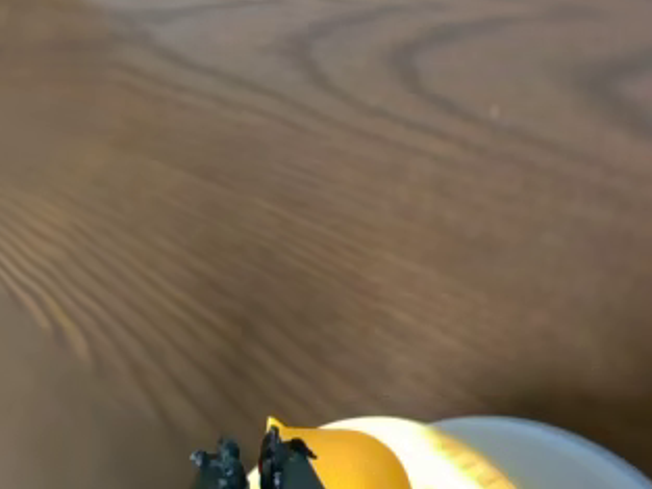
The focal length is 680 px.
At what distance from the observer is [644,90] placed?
0.32 metres

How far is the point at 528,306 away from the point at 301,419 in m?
0.12

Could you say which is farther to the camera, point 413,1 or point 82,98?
point 82,98

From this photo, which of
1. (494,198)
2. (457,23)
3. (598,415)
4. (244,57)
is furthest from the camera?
(244,57)

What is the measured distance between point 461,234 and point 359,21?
178 mm

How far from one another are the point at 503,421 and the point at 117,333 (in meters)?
0.26

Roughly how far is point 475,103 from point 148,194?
227 millimetres

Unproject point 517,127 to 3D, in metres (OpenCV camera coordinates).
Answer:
(0.090, -0.056, 0.340)

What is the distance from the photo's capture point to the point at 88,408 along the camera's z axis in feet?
1.29

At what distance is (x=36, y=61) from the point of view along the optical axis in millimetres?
661

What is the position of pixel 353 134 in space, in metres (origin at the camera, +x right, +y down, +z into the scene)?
(0.014, -0.063, 0.393)

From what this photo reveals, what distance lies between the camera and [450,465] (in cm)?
19.8

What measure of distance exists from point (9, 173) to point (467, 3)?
1.359 feet

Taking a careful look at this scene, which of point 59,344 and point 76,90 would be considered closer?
point 59,344

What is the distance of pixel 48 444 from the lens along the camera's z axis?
0.40 metres

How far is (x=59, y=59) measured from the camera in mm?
634

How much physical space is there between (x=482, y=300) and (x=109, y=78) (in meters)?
0.40

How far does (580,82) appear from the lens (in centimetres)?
33.6

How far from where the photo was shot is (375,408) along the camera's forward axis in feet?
1.00

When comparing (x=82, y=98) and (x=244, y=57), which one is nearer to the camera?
(x=244, y=57)

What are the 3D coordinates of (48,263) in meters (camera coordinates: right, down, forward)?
(-0.208, 0.014, 0.485)

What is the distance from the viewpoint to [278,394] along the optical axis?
335mm

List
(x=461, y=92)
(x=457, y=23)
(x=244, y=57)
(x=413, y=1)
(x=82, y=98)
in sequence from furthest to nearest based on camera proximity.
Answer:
1. (x=82, y=98)
2. (x=244, y=57)
3. (x=413, y=1)
4. (x=457, y=23)
5. (x=461, y=92)
